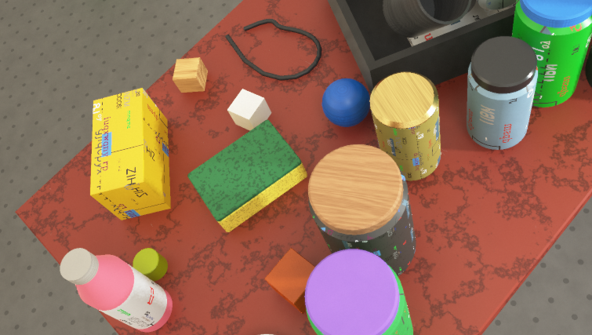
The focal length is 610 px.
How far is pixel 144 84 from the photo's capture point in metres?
1.97

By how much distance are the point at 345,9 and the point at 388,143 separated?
0.20 metres

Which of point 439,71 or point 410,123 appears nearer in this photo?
point 410,123

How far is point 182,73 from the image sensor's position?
0.78 meters

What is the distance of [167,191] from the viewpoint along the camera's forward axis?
730 mm

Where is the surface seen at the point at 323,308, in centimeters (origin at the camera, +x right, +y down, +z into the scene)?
(2.2, 11.1, 47.7)

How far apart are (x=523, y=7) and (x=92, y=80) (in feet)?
5.64

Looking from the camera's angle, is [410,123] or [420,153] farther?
[420,153]

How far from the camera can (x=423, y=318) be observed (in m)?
0.60

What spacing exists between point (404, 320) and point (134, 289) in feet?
0.86

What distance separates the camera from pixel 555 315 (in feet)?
4.48

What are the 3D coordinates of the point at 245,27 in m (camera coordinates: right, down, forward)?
(-0.070, -0.191, 0.828)

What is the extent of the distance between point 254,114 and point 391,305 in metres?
0.34

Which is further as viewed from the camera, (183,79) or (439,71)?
(183,79)

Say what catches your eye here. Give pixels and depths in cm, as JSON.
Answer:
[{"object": "jar", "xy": [363, 204], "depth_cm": 50.9}, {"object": "box", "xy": [129, 155], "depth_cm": 68.5}, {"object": "ball", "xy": [346, 102], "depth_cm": 67.9}]

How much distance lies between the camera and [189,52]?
83.9 cm

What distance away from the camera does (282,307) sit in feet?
2.10

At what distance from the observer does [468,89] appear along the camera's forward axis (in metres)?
0.61
